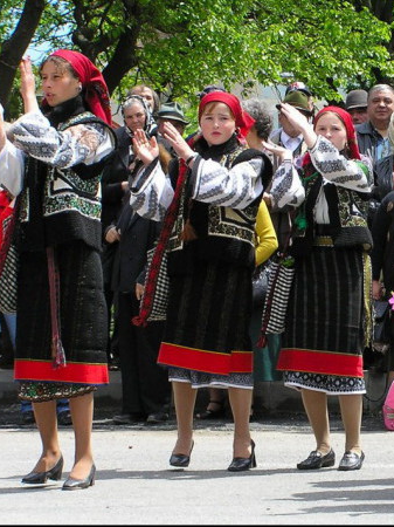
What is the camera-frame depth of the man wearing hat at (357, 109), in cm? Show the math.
Edge pixels: (356, 89), (356, 125)
True span across the view ≈ 32.9 cm
Span in pixels = 125 - 89 = 36 px
Focal length ≈ 1960 px
Depth = focal length · true span / span in pixels = 1960 · 32.9 / 36 = 1791.2 cm
